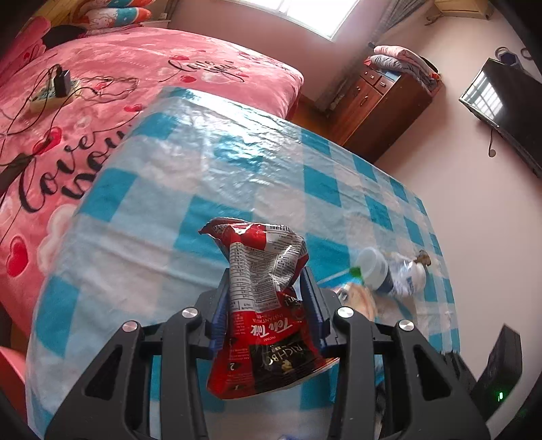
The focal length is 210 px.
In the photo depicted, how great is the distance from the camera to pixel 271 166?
0.242m

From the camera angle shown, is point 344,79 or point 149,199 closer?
point 149,199

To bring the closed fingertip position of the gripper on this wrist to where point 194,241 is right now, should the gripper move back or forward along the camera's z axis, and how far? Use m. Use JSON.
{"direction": "forward", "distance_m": 0.022}

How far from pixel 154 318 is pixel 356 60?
2652 mm

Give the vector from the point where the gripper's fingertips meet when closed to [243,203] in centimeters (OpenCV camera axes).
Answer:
(-2.3, -5.1, 6.3)

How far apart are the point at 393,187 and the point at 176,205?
1.376ft

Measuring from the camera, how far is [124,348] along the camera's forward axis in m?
0.048

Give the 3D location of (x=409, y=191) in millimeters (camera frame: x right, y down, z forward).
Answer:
(356, -72, 432)

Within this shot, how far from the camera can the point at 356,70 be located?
1.710 m

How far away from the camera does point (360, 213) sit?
270 millimetres

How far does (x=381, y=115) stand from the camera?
3.871 ft

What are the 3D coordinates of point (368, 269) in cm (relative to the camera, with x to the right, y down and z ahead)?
(9.8, 4.8, 18.3)

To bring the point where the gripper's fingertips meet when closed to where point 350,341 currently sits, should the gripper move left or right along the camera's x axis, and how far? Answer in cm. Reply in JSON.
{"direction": "right", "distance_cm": 2.8}

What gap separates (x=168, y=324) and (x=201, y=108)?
0.931 ft

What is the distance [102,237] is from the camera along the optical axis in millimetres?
119

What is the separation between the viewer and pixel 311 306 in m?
0.085

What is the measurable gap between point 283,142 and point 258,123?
48 millimetres

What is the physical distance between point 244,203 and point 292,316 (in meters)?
0.119

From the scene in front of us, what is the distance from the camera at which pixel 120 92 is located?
35.1 cm

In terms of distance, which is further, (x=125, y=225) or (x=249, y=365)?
(x=125, y=225)

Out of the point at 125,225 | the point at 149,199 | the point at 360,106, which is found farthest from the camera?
the point at 360,106

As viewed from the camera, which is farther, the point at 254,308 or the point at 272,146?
the point at 272,146

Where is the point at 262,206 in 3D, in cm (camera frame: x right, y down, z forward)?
(-0.6, -1.4, 20.2)

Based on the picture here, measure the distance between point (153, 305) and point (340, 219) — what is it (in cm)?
21.7

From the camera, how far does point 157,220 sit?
148mm

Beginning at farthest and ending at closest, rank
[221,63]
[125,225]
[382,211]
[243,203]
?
[221,63], [382,211], [243,203], [125,225]

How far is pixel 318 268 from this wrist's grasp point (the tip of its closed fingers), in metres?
0.075
